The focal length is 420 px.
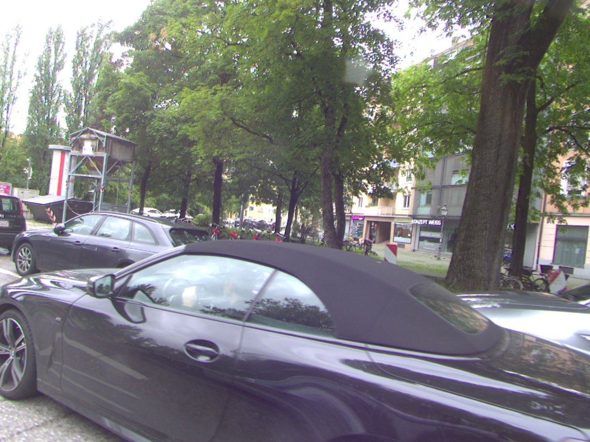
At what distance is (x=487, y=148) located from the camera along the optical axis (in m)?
9.75

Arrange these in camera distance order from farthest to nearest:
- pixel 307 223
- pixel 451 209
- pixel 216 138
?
pixel 451 209 > pixel 307 223 > pixel 216 138

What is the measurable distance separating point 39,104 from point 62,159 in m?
42.4

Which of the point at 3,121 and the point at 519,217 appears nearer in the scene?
the point at 519,217

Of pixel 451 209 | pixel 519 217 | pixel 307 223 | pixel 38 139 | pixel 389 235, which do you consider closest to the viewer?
pixel 519 217

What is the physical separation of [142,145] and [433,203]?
2856cm

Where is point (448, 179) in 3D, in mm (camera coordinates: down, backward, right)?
(-3576, -39059, 13691)

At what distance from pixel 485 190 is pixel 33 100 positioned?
214 feet

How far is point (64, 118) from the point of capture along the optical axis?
2356 inches

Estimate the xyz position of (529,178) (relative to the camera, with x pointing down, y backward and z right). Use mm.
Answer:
(-1490, -16226, 8515)

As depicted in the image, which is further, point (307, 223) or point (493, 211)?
point (307, 223)

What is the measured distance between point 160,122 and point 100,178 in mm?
4269

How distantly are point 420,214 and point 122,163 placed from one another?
31.1 metres

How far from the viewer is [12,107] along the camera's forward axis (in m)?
53.9

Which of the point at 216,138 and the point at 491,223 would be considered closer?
the point at 491,223

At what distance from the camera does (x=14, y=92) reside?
5390cm

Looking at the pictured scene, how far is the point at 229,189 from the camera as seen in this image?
117ft

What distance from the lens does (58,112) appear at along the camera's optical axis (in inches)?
2354

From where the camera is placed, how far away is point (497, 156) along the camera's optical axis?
377 inches

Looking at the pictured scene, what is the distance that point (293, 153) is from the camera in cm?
1156

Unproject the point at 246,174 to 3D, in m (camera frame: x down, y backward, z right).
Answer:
(-3.72, -34.02, -4.03)

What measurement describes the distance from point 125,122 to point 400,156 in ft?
43.8

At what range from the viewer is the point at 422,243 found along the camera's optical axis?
1702 inches
